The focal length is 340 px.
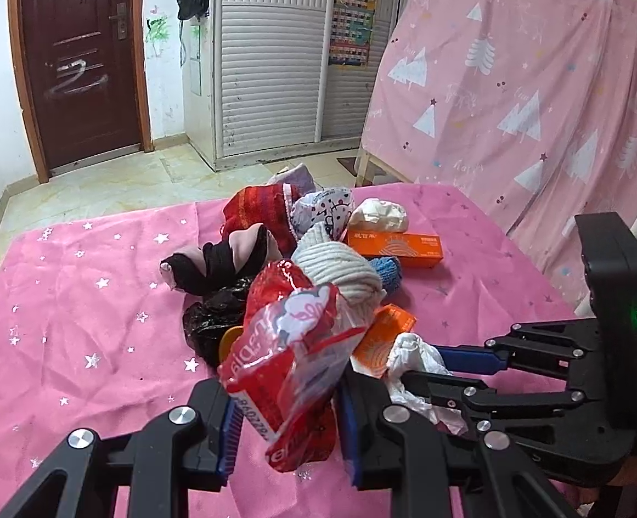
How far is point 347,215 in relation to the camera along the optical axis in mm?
290

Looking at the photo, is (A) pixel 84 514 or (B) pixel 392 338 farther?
(B) pixel 392 338

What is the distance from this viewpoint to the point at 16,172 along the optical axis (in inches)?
62.61

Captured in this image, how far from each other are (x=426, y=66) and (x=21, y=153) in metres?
2.559

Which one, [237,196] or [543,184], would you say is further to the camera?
[543,184]

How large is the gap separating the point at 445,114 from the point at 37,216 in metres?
2.264

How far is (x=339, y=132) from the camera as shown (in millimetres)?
2383

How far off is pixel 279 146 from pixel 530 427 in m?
2.205

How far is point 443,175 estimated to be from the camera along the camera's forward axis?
1458mm

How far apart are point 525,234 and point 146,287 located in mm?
1362

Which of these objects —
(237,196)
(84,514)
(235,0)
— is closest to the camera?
(84,514)

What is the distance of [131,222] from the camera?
0.305 metres

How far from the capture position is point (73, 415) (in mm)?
154

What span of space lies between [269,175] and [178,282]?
187.7 cm

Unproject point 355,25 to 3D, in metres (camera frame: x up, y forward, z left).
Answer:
(1.580, 1.880, -0.284)

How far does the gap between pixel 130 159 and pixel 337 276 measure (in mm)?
2384

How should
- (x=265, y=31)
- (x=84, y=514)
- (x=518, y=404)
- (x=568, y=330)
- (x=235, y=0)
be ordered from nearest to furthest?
(x=84, y=514) → (x=518, y=404) → (x=568, y=330) → (x=235, y=0) → (x=265, y=31)

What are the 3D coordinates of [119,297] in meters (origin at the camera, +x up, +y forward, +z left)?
(-0.030, 0.235, 0.158)

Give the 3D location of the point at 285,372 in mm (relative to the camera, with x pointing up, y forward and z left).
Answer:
(-27, 75, 8)

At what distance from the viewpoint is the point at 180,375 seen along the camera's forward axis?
0.640 feet

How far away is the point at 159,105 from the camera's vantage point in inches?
79.78

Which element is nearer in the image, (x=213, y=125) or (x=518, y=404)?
(x=518, y=404)

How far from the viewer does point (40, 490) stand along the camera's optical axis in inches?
1.49
